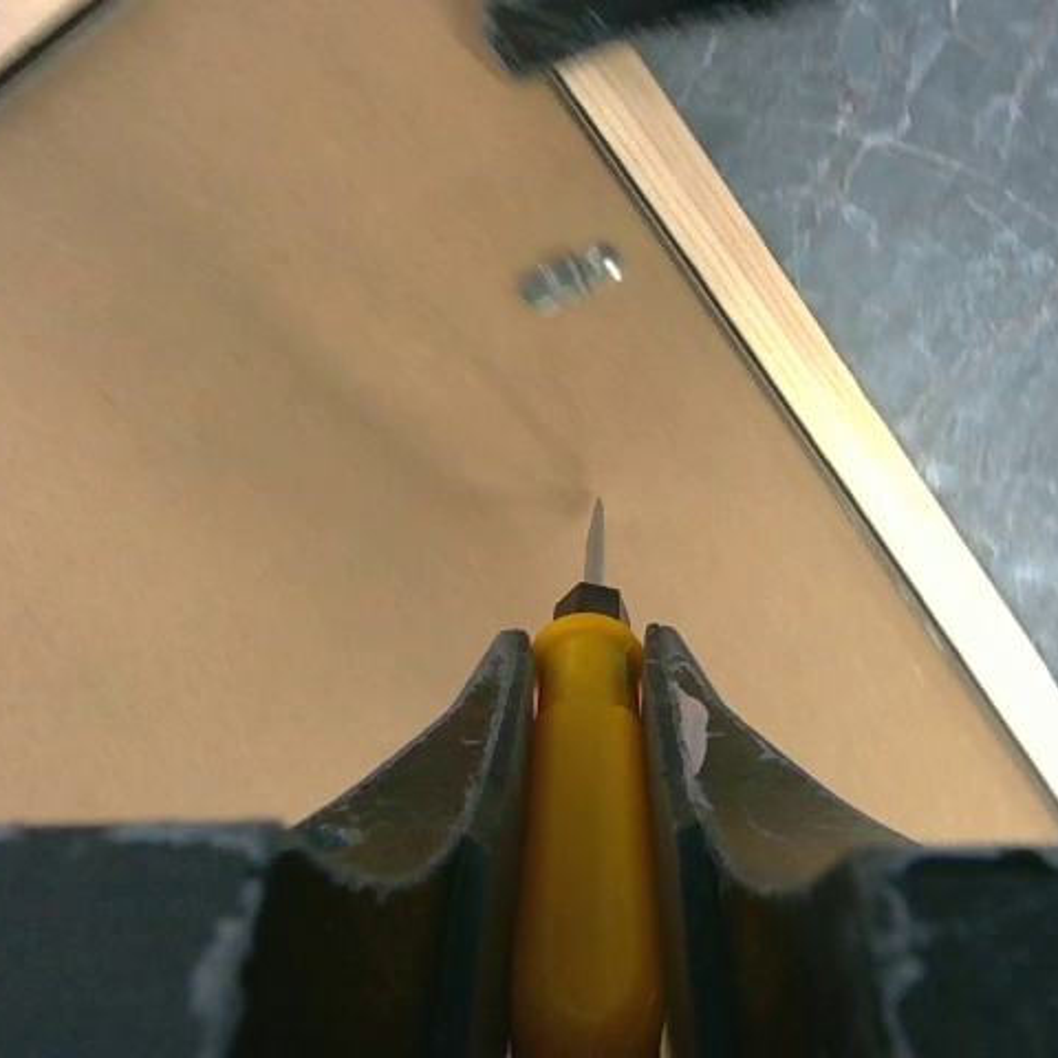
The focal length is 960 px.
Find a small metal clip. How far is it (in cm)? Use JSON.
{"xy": [578, 274], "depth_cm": 20.7}
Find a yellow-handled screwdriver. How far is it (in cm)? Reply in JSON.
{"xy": [585, 970], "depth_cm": 8.5}
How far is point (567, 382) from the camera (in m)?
0.211
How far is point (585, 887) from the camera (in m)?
0.092
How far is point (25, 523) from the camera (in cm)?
21.1
